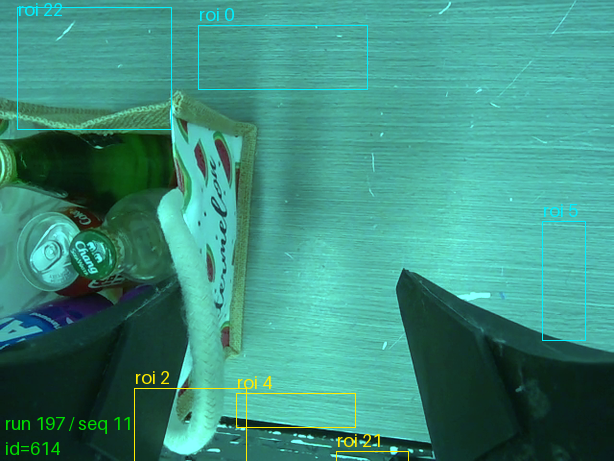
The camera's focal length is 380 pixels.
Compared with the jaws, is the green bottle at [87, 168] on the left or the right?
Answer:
Left
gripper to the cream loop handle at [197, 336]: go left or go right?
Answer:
Left
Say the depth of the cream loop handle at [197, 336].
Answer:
12.5 centimetres
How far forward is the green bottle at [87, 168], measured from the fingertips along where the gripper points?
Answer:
9.8 centimetres
